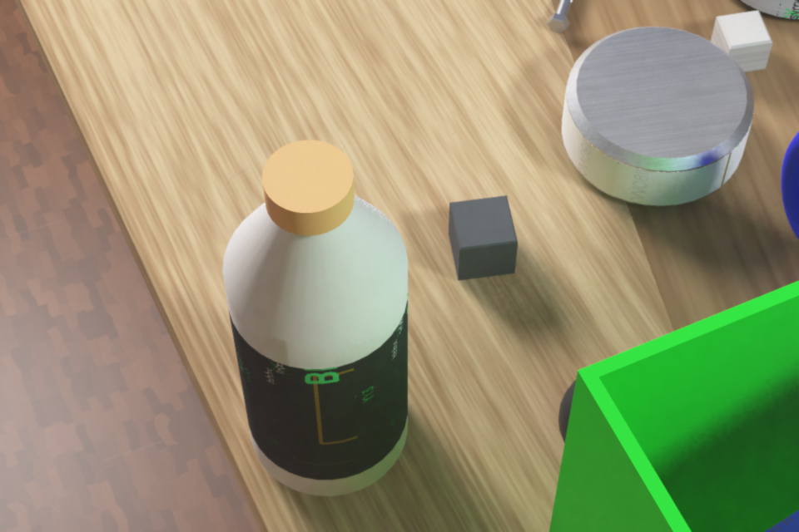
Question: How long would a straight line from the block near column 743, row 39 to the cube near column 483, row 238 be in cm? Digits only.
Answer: 17.3

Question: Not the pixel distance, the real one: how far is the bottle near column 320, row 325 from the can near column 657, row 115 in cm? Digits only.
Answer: 23.7

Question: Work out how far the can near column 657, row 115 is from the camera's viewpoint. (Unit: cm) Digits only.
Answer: 71.6

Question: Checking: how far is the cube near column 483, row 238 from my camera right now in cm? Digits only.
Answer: 69.1

